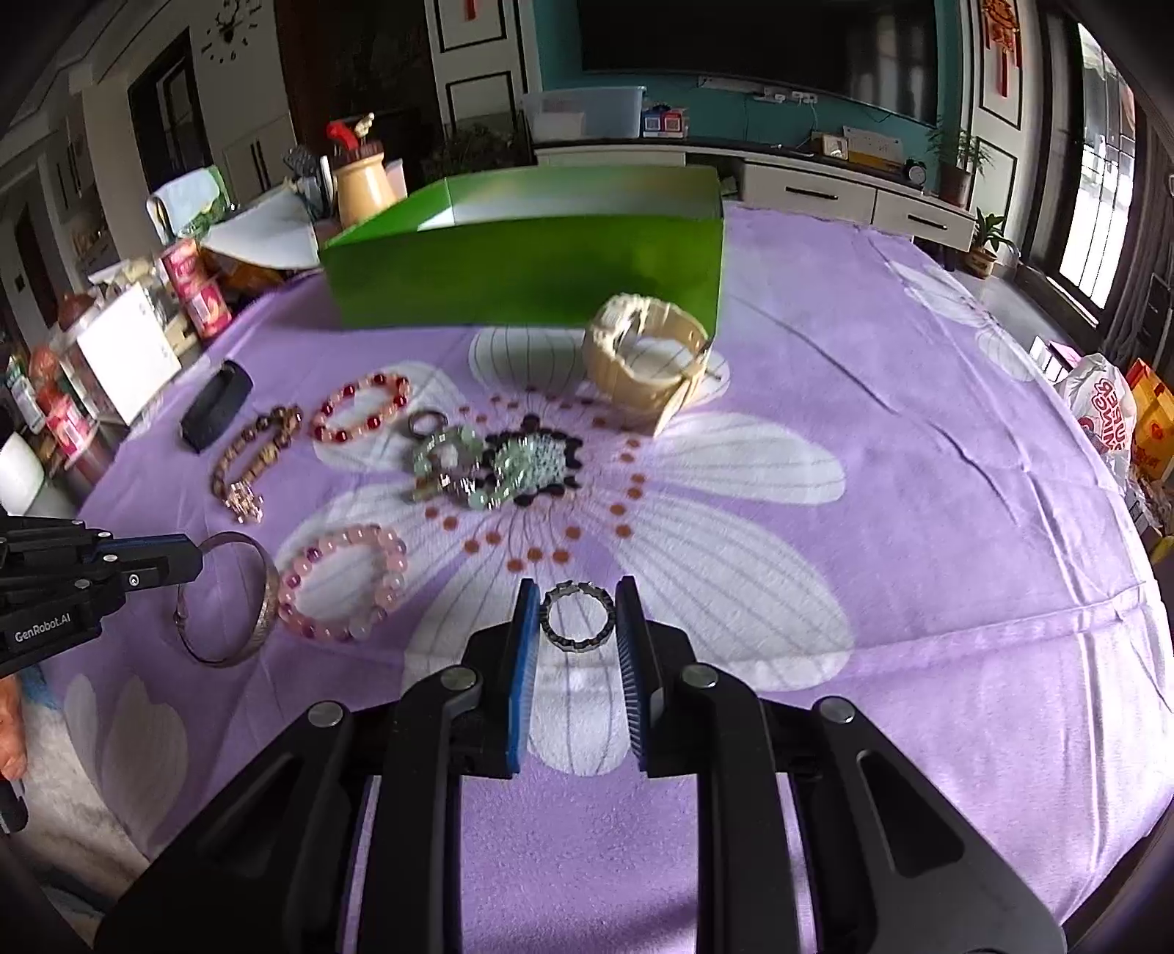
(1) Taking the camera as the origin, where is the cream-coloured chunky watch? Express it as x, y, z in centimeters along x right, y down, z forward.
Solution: (3.2, -8.4, 22.4)
